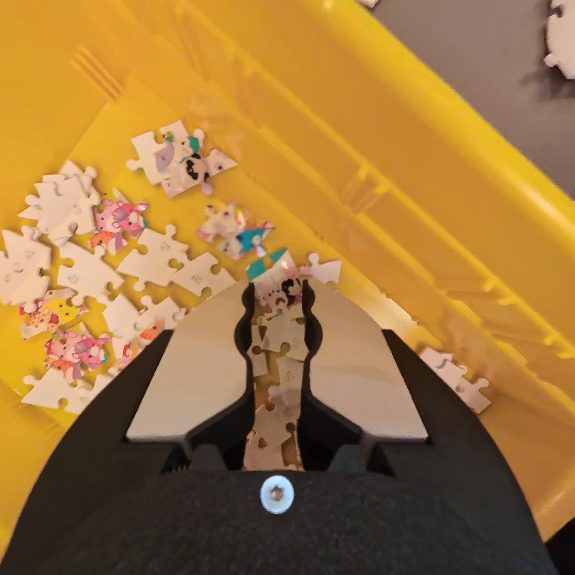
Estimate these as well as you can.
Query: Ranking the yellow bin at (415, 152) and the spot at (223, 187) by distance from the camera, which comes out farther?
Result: spot at (223, 187)
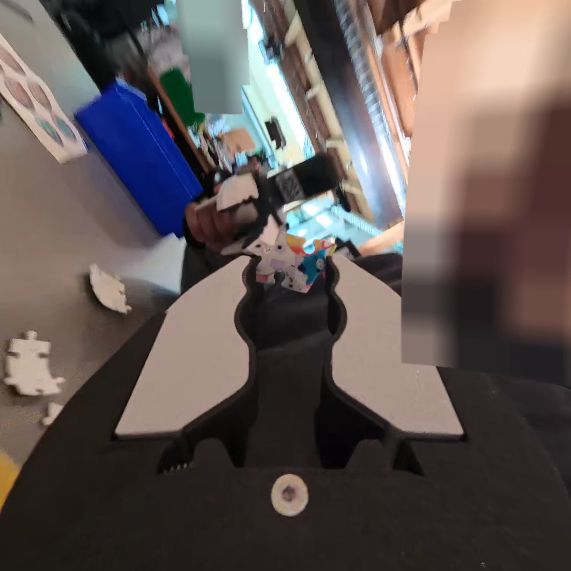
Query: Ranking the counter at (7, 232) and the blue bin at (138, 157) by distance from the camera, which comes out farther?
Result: blue bin
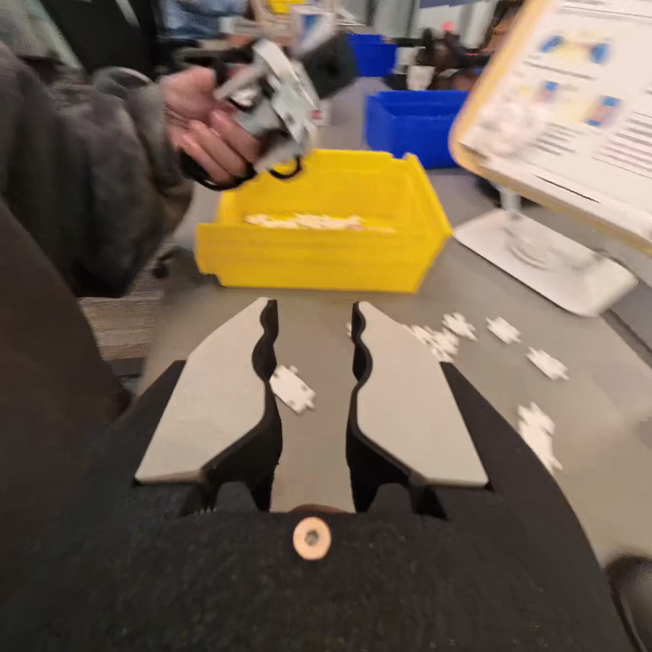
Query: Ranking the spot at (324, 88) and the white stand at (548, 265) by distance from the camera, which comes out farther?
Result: white stand at (548, 265)
